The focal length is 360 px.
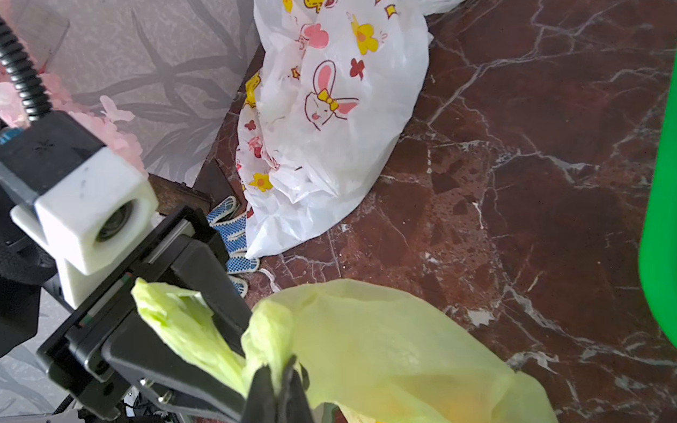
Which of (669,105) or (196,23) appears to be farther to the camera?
(196,23)

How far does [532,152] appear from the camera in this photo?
0.384 m

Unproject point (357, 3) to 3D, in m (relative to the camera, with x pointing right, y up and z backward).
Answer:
(0.018, 0.203, -0.370)

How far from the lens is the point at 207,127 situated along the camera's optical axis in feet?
2.457

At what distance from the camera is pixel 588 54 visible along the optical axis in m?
0.378

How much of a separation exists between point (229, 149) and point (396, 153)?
0.342m

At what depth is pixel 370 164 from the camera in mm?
358

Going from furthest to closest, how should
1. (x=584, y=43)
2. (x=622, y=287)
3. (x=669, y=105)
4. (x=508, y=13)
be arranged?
(x=508, y=13) > (x=584, y=43) > (x=622, y=287) > (x=669, y=105)

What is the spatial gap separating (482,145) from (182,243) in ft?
1.089

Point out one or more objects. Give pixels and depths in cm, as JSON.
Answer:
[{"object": "white cartoon-print bag", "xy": [338, 74], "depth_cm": 37.1}]

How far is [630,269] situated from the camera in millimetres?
328

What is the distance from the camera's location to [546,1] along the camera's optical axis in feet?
1.348

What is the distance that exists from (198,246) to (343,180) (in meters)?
0.213

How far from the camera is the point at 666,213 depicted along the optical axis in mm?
245

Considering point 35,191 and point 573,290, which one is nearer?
point 35,191

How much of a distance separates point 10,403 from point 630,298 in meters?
0.991

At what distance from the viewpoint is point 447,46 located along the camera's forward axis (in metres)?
0.461

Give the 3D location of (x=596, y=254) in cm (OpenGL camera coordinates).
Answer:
(20.3, -3.0, -34.1)
